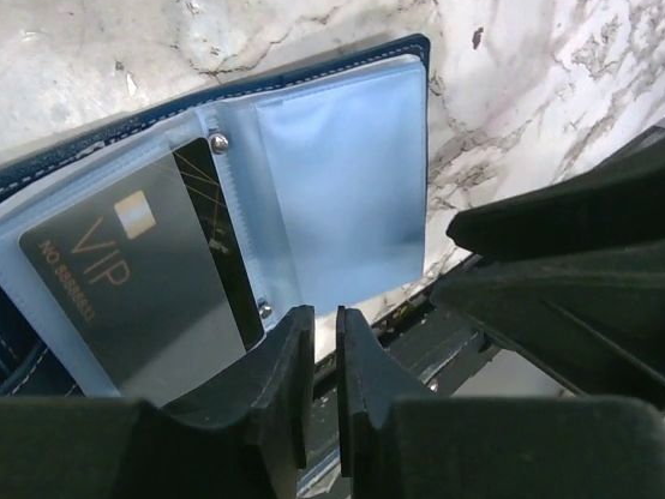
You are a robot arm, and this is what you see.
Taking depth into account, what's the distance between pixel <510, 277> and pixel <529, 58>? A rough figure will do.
17 cm
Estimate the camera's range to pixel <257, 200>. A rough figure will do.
15 cm
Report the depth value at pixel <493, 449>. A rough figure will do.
3 cm
